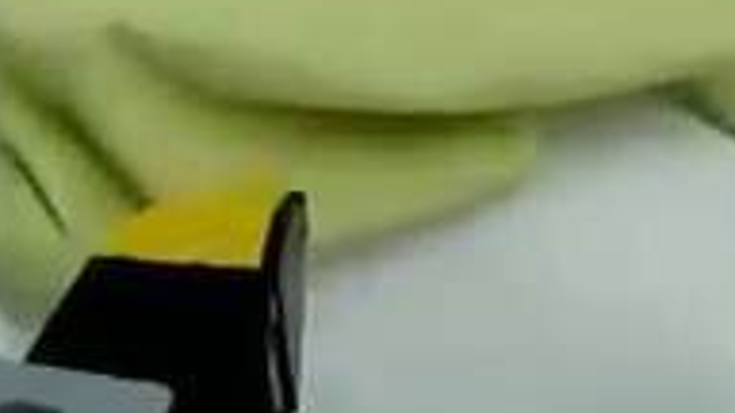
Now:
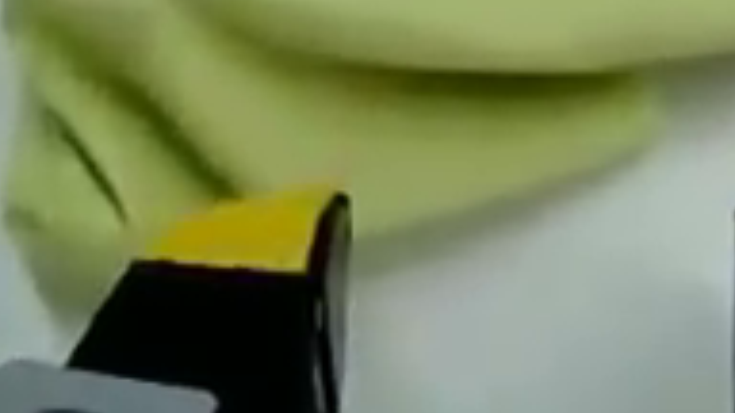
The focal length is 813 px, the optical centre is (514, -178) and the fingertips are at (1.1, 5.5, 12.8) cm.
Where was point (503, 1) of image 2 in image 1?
[394, 50]
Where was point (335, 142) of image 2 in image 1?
[249, 172]
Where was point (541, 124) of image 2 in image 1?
[425, 161]
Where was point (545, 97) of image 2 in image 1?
[431, 136]
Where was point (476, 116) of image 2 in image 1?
[368, 152]
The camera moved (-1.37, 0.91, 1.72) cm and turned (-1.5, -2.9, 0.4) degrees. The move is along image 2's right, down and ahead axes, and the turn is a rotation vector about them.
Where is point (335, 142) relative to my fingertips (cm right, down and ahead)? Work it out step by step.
Same point in image 1: (249, 172)
Lens distortion: too large to triangulate
Depth ≈ 13.3 cm
Right of the camera ≈ -3.2 cm
Down from the camera ≈ 5.6 cm
Offset = (right, down, depth) − fingertips = (-3.2, 5.6, 13.3) − (1.1, 5.5, 12.8) = (-4.3, 0.1, 0.5) cm
Would the fingertips close on that exact spot? maybe
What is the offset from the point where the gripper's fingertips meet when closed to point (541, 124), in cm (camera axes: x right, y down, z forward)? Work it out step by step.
Same point in image 1: (425, 161)
Lens distortion: too large to triangulate
Depth ≈ 14.5 cm
Right of the camera ≈ 0.5 cm
Down from the camera ≈ 5.7 cm
Offset = (right, down, depth) − fingertips = (0.5, 5.7, 14.5) − (1.1, 5.5, 12.8) = (-0.6, 0.2, 1.7) cm
Would the fingertips close on that exact spot? no
